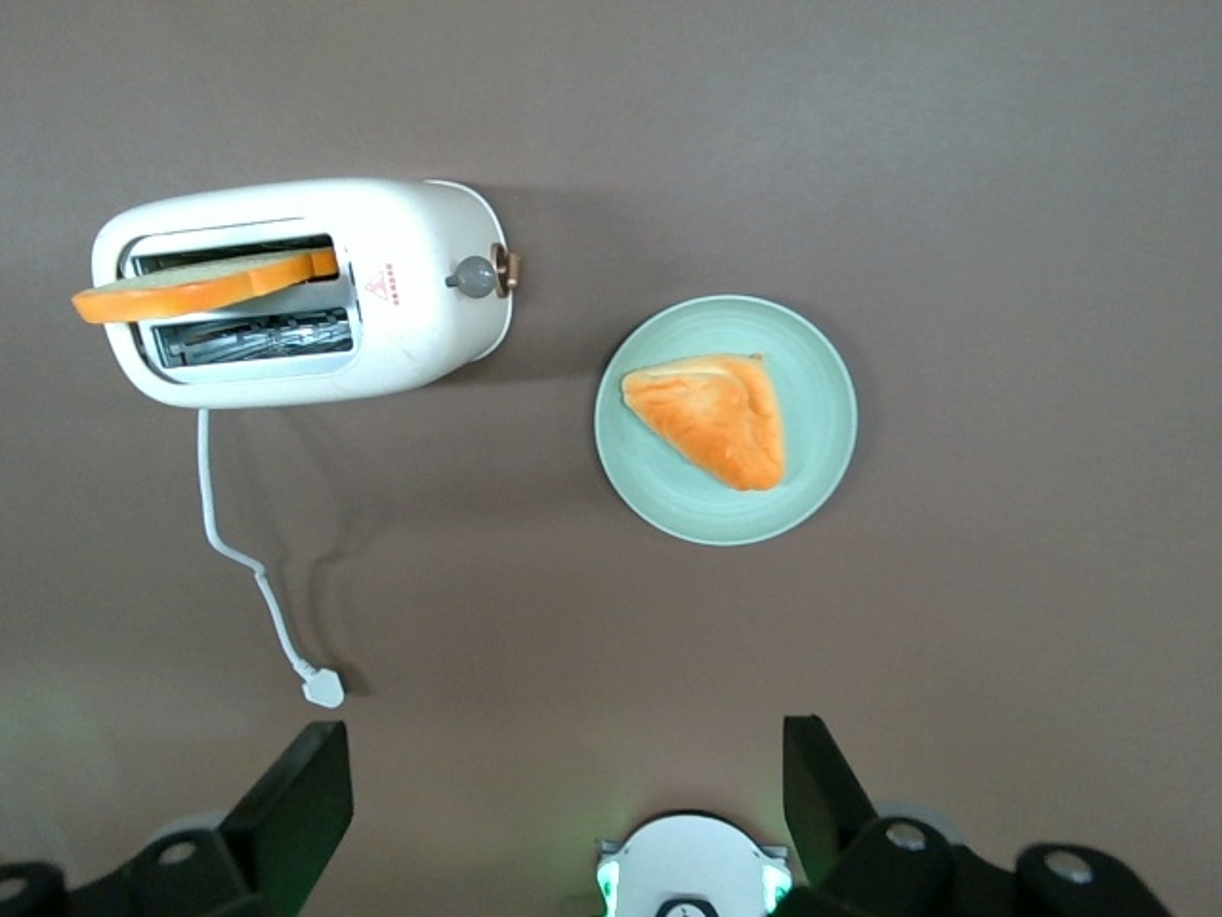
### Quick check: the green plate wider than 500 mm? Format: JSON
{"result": false}

